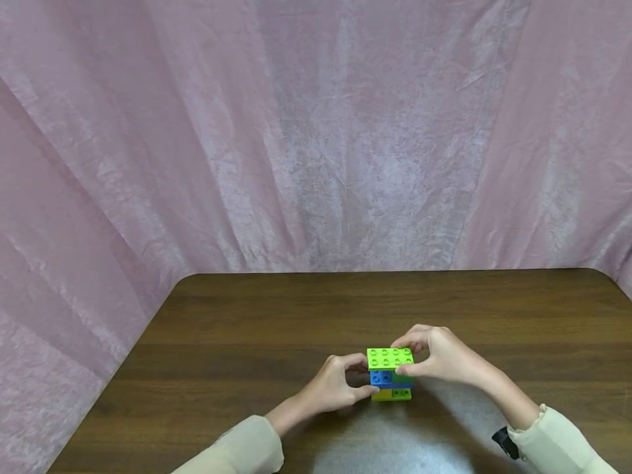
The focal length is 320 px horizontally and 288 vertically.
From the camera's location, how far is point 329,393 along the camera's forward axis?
44.3 cm

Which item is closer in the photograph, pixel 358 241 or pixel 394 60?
pixel 394 60

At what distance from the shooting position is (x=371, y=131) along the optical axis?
1.665ft

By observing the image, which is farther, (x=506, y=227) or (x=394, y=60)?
(x=506, y=227)

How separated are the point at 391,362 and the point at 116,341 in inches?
20.46

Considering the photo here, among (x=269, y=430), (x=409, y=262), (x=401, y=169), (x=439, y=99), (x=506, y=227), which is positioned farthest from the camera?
(x=409, y=262)

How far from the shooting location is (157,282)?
2.478 ft

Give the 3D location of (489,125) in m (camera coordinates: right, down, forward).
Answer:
(0.271, -0.193, 0.462)

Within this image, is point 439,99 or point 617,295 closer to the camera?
point 439,99

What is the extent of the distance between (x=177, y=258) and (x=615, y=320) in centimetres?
93.6

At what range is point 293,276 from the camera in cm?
79.1

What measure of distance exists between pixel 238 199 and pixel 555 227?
639 mm

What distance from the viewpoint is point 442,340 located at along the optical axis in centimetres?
38.5

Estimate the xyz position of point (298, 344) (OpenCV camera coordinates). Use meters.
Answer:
(-0.031, 0.228, 0.621)

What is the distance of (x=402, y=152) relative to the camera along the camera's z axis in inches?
20.40

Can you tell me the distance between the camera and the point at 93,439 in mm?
541

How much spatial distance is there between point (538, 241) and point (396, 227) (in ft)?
1.02

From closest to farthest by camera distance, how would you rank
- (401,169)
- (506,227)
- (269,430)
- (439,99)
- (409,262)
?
1. (269,430)
2. (439,99)
3. (401,169)
4. (506,227)
5. (409,262)

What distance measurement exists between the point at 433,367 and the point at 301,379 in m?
0.26

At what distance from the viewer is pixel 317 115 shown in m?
0.50

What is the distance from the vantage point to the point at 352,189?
1.938 ft

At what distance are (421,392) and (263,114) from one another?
0.55 meters

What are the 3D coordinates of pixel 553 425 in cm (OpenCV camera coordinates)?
(24.3, 21.5, 29.6)
